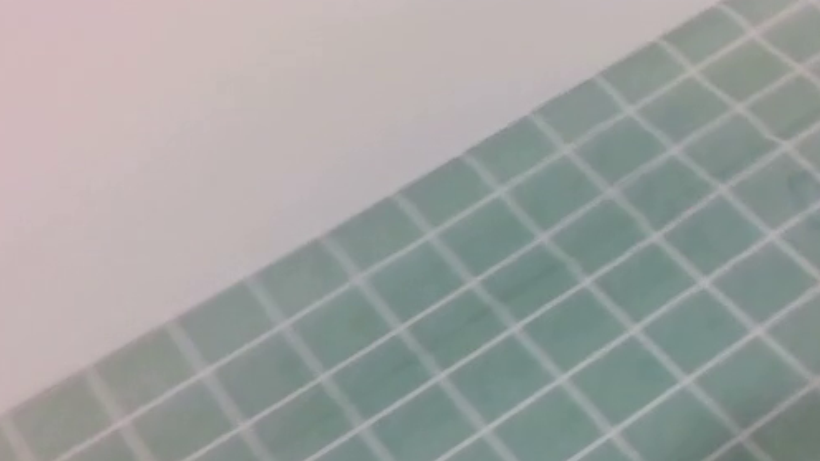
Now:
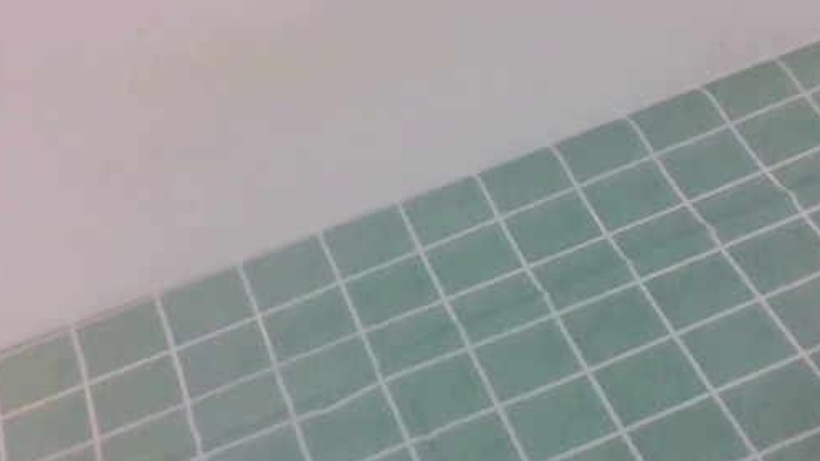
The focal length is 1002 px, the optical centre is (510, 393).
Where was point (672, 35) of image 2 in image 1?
[376, 148]
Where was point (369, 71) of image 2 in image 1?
[35, 255]
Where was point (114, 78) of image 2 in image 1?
out of view
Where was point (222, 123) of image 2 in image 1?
out of view
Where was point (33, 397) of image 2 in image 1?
out of view
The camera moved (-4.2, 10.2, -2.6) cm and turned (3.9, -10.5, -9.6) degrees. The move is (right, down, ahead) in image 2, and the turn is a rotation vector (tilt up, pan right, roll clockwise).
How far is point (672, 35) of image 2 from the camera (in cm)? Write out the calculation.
Match in image 1: (376, 148)
Lens distortion: small
Without the rotation = (376, 148) rotated by (-3.9, 10.5, 9.6) degrees = (597, 217)
Shift in y = 217 - 35 = 182 px
Pixels from centre = 217 - 393 = -176 px
Depth = (focal length * move down - pixels from centre * move ahead) / shift = (1002 * 10.2 - (-176) * (-2.6)) / 182 = (10220.4 - 457.6) / 182 = 9762.8 / 182 = 53.6 cm
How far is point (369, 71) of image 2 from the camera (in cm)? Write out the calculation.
Match in image 1: (35, 255)
Lens distortion: small
Without the rotation = (35, 255) rotated by (-3.9, 10.5, 9.6) degrees = (268, 273)
Shift in y = 273 - 71 = 202 px
Pixels from centre = 273 - 393 = -120 px
Depth = (focal length * move down - pixels from centre * move ahead) / shift = (1002 * 10.2 - (-120) * (-2.6)) / 202 = (10220.4 - 312) / 202 = 9908.4 / 202 = 49.1 cm
